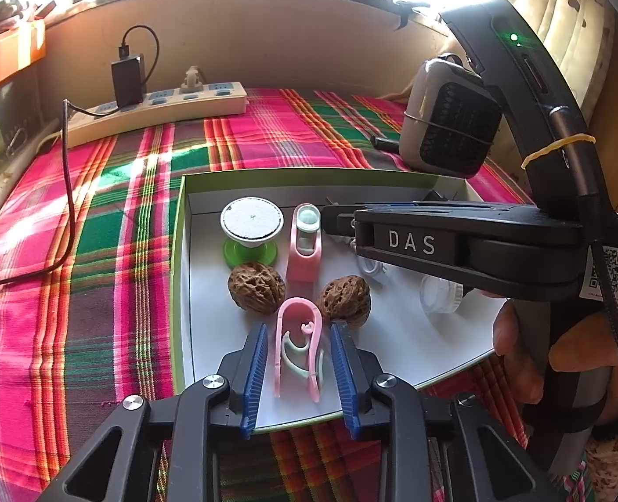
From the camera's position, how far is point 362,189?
7.98 inches

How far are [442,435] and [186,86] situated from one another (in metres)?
0.403

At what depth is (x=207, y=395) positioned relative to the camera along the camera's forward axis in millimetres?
67

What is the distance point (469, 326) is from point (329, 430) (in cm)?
11.9

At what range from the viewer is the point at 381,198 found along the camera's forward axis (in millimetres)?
215

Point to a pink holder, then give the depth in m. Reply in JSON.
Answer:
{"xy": [305, 243], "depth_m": 0.155}

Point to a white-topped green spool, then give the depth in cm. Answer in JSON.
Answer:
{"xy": [252, 225], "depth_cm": 13.9}

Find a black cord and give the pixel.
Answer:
(71, 210)

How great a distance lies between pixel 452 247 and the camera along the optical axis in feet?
0.224

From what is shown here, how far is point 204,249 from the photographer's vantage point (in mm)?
162

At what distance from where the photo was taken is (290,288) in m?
0.156

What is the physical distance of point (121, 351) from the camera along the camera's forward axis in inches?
4.43

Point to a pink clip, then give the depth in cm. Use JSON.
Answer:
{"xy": [298, 348], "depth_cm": 12.2}

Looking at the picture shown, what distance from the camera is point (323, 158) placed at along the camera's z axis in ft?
0.850

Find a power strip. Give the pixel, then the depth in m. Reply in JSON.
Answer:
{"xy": [152, 106], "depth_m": 0.254}

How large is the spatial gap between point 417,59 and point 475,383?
596 mm

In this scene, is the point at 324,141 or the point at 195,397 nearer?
the point at 195,397

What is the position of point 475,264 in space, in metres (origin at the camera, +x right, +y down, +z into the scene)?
(0.046, 0.003, 0.065)

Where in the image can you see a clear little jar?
(441, 297)

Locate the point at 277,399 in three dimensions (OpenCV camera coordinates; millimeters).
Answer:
(-14, 71, 115)

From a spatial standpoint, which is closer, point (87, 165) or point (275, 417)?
point (275, 417)

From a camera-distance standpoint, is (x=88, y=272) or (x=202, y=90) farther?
(x=202, y=90)

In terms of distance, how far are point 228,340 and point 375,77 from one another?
550mm
